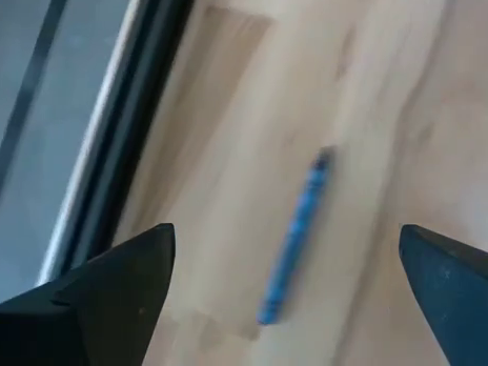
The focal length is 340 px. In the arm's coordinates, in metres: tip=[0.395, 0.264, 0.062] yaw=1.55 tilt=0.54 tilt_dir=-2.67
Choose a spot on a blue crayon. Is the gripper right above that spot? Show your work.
Blue crayon: pixel (320, 171)
Spot straight below the gripper: (313, 233)
Offset right in the image ≈ 0.003 m
Offset up in the image ≈ 0.030 m
Image right, in the arm's axes = (cos(yaw), sin(yaw)) = (cos(1.55), sin(1.55)) = (0.021, 1.000)
Image up, in the arm's axes = (-sin(yaw), cos(yaw)) = (-1.000, 0.021)
Move = offset right × image right + offset up × image up = 0.003 × (0.021, 1.000) + 0.030 × (-1.000, 0.021) = (-0.030, 0.004) m
Target = tip + move = (0.395, 0.264) + (-0.030, 0.004) = (0.365, 0.268) m
Length of the move = √((-0.030)² + 0.004²) = 0.030 m
Lined up (within 0.02 m)? 0.030 ≥ 0.02, so no
